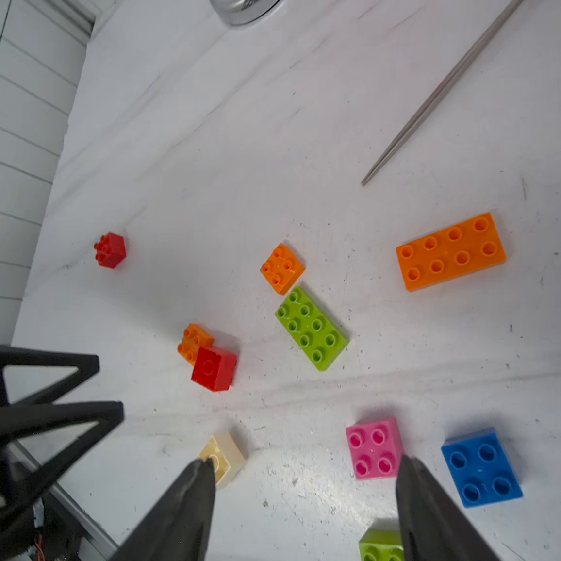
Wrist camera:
Is the pink square plastic brick seen at column 374, row 439 to the right of the tool center point of the end effector? (yes/no)
Answer: yes
If the gripper moves to the left, does it get farther from the blue brick seen at column 474, row 455? (yes/no)
Answer: yes
